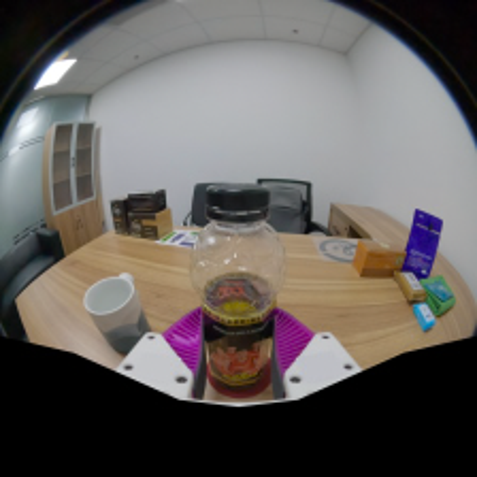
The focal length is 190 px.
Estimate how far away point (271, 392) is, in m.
0.166
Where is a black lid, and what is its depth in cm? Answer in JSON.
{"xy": [226, 203], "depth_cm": 9.2}
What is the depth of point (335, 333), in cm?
25.1
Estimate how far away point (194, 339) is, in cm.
9.4
